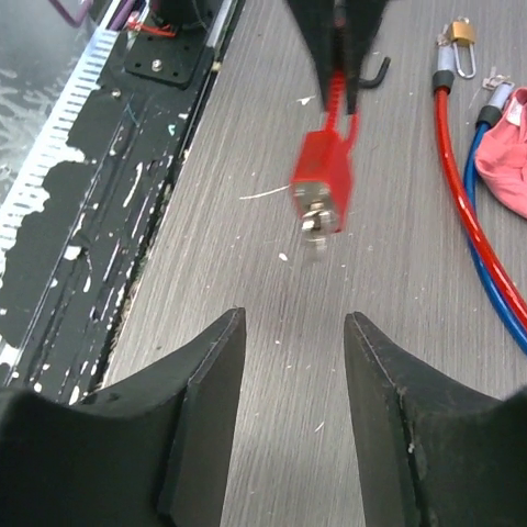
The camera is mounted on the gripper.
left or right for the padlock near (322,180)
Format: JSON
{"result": "right"}

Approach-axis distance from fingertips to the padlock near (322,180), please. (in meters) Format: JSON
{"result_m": 0.050}

